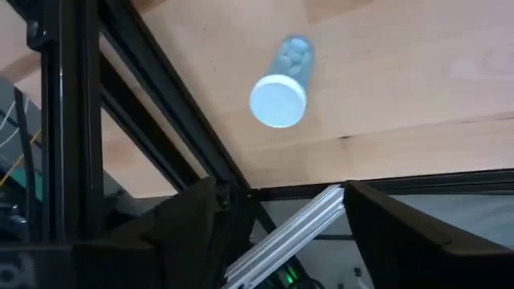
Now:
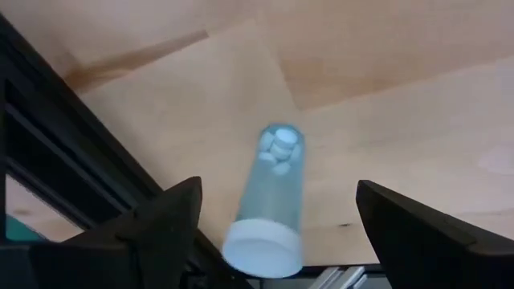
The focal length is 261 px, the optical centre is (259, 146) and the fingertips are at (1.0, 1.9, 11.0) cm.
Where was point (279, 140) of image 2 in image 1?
[294, 46]
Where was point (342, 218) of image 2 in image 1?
[343, 130]
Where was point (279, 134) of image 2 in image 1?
[293, 42]
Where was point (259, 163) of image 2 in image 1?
[278, 63]
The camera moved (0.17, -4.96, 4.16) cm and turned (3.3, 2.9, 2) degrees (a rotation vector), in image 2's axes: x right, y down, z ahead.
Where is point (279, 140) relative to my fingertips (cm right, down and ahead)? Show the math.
In image 1: (294, 46)
Lens distortion: small
Corrected for the turn = (294, 46) rotated by (-3.3, -2.9, -2) degrees = (277, 62)
Shift in y = 62 - 140 = -78 px
Pixels from centre = 62 - 146 = -84 px
Depth = (focal length · move down - pixels from centre · move ahead) / shift = (261 · (-4.96) - (-84) · 4.16) / (-78) = (-1294.56 - (-349.44)) / (-78) = -945.12 / (-78) = 12.1 cm
Right of the camera = (x - centre x) · depth / focal length = (279 - 259) · 12.1 / 261 = 0.9 cm
Down from the camera = (y - centre y) · depth / focal length = (140 - 146) · 12.1 / 261 = -0.3 cm
Offset = (right, down, depth) - fingertips = (0.9, -0.3, 12.1) - (1.0, 1.9, 11.0) = (-0.1, -2.2, 1.1) cm
Would closing now pinch that exact spot? no
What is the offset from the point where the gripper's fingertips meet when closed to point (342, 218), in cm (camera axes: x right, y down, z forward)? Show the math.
In image 1: (343, 130)
Lens distortion: small
Corrected for the turn = (343, 130) rotated by (-3.3, -2.9, -2) degrees = (328, 143)
Shift in y = 143 - 218 = -75 px
Pixels from centre = 143 - 146 = -3 px
Depth = (focal length · move down - pixels from centre · move ahead) / shift = (261 · (-4.96) - (-3) · 4.16) / (-75) = (-1294.56 - (-12.48)) / (-75) = -1282.08 / (-75) = 17.1 cm
Right of the camera = (x - centre x) · depth / focal length = (342 - 259) · 17.1 / 261 = 5.4 cm
Down from the camera = (y - centre y) · depth / focal length = (218 - 146) · 17.1 / 261 = 4.7 cm
Offset = (right, down, depth) - fingertips = (5.4, 4.7, 17.1) - (1.0, 1.9, 11.0) = (4.4, 2.8, 6.1) cm
Would closing now pinch that exact spot? no
